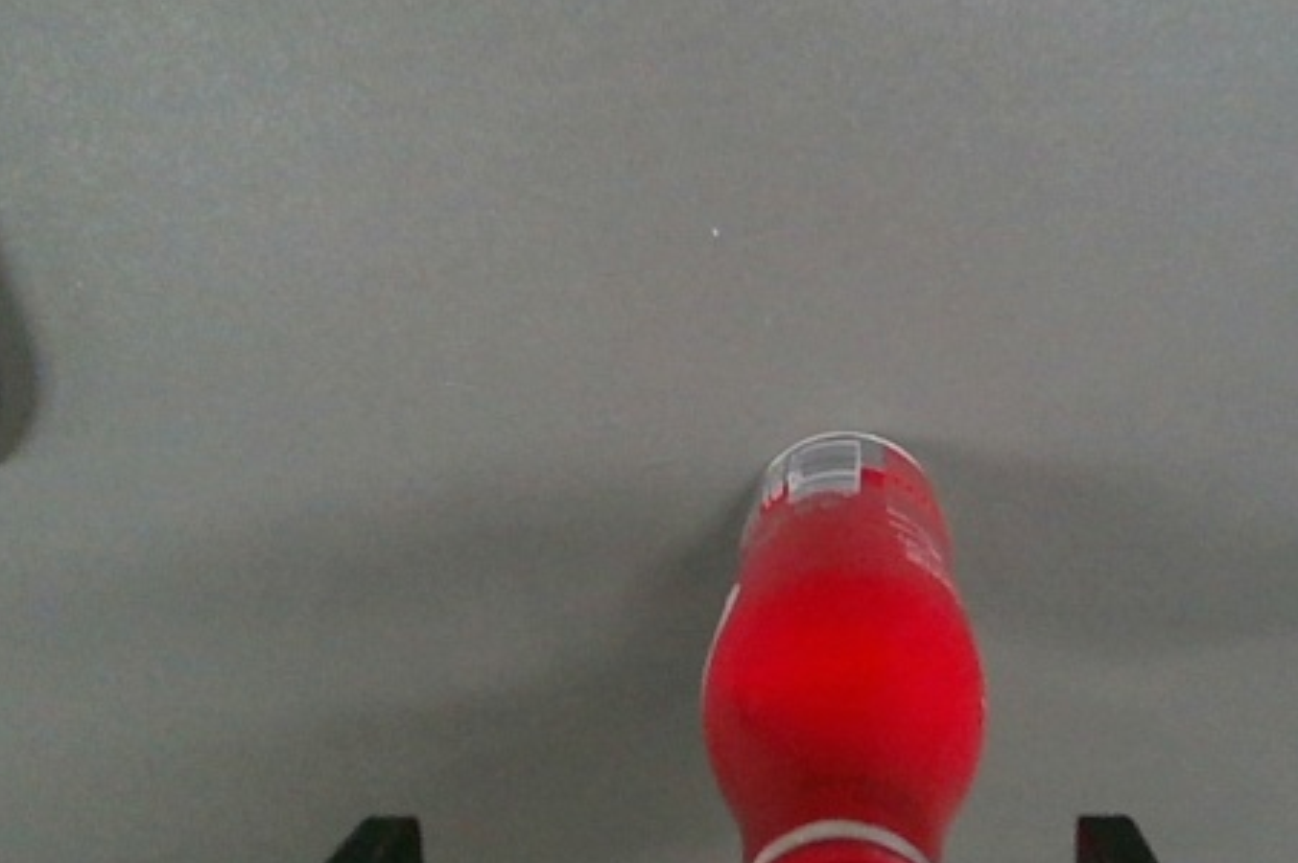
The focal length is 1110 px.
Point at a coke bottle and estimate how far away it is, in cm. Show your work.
Pixel: (841, 671)
Edges: (715, 772), (974, 772)
Size in pixels = 974 - 715 = 259 px
Real size ≈ 4.0 cm
Depth = focal length × real size / size in pixels = 1110 × 4.0 / 259 = 17.1 cm
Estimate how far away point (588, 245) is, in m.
0.279
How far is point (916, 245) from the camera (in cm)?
27.9
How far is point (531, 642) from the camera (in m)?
0.306
